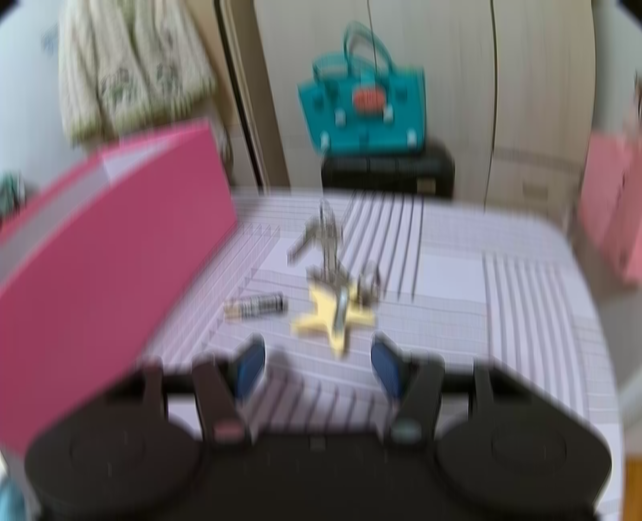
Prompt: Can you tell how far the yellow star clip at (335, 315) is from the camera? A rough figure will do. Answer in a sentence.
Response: The yellow star clip at (335, 315) is at a depth of 0.19 metres.

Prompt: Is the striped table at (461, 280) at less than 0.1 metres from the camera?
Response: no

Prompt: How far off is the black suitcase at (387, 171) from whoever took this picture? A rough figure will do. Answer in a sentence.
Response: The depth of the black suitcase at (387, 171) is 0.71 metres.

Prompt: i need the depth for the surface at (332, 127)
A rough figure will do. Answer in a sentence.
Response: The camera sees the surface at (332, 127) at a depth of 0.72 metres.

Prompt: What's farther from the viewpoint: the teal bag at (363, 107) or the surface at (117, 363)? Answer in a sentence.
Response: Comparing the surface at (117, 363) and the teal bag at (363, 107), the more distant object is the teal bag at (363, 107).

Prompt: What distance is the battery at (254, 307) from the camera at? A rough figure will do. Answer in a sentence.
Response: The battery at (254, 307) lies at roughly 0.20 metres from the camera.

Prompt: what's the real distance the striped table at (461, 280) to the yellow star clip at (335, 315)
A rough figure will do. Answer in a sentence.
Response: The distance of the striped table at (461, 280) from the yellow star clip at (335, 315) is about 0.10 metres.

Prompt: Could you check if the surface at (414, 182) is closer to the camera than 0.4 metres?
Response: no

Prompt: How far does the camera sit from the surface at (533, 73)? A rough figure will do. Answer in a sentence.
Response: The camera sees the surface at (533, 73) at a depth of 0.53 metres.

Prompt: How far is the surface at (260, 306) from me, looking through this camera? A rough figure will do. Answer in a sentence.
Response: The distance between the lens and the surface at (260, 306) is 0.20 metres.

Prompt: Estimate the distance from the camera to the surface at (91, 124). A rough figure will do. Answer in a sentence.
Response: From the viewpoint of this photo, the surface at (91, 124) is 0.62 metres away.

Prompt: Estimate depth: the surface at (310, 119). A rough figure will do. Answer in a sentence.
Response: The camera is separated from the surface at (310, 119) by 0.71 metres.

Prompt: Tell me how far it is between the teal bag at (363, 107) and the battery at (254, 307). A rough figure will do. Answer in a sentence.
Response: A string stretched from the teal bag at (363, 107) to the battery at (254, 307) would measure 0.63 metres.

